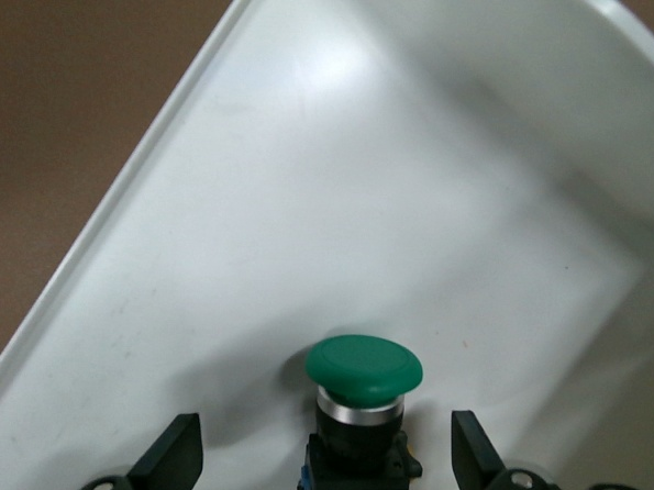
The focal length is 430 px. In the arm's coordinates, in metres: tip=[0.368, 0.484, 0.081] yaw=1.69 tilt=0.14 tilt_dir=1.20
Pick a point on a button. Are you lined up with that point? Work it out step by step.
Button: pixel (364, 379)
Spot straight below the gripper: (326, 420)
Offset right in the picture ≈ 0.011 m
Offset up in the picture ≈ 0.026 m
Picture right, in the arm's axes = (cos(yaw), sin(yaw)) = (cos(1.69), sin(1.69)) = (-0.119, 0.993)
Picture up, in the arm's axes = (-sin(yaw), cos(yaw)) = (-0.993, -0.119)
Move = offset right × picture right + offset up × picture up = 0.011 × (-0.119, 0.993) + 0.026 × (-0.993, -0.119) = (-0.027, 0.008) m
New position = tip + move = (0.368, 0.484) + (-0.027, 0.008) = (0.341, 0.492) m
Length of the move = √((-0.027)² + 0.008²) = 0.028 m
Lined up (within 0.02 m)? 0.028 ≥ 0.02, so no
